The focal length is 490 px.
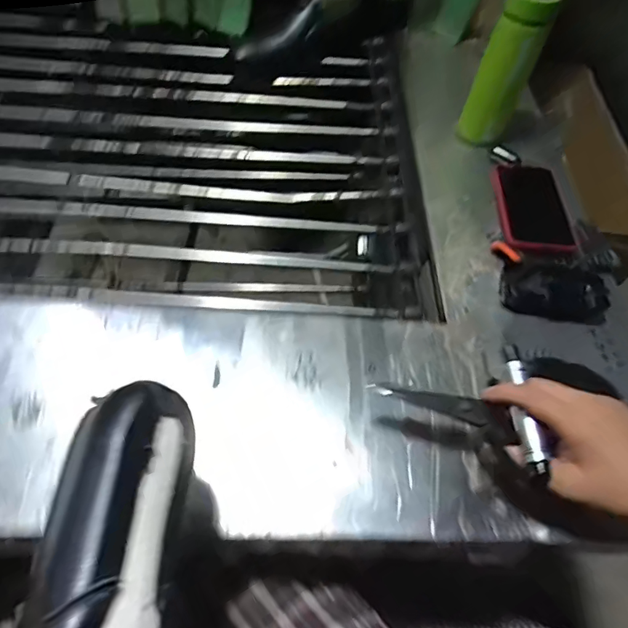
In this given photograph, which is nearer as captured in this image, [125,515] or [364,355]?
[125,515]

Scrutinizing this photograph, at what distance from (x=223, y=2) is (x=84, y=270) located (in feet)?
2.574

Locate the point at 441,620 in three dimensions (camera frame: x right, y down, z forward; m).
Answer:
(0.152, 0.366, 0.597)

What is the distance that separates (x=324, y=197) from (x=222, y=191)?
0.466 ft

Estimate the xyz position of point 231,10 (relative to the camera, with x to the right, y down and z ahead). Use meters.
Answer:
(-0.131, -0.486, 0.761)

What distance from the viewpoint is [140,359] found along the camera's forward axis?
1.516 ft

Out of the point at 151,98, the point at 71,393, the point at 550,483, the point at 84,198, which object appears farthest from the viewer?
the point at 151,98

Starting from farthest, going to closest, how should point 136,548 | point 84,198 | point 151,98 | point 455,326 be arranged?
point 151,98
point 84,198
point 455,326
point 136,548

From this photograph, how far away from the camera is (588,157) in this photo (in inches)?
36.25

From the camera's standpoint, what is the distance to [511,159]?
632 millimetres

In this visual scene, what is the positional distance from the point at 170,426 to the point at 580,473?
0.301 m

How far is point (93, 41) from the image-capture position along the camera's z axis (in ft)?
2.672

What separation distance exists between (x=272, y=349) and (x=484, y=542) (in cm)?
24.5

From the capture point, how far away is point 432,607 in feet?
1.986

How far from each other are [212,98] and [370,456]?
59.3 cm

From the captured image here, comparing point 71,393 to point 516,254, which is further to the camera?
point 516,254

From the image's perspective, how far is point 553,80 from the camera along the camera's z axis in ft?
3.448

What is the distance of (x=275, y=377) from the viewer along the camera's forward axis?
0.462 m

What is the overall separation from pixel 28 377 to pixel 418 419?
35.9 cm

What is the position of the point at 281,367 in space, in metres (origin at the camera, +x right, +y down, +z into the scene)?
(-0.031, 0.051, 0.467)

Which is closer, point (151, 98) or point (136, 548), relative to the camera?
point (136, 548)

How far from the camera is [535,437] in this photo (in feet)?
1.271

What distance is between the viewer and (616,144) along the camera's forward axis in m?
0.814
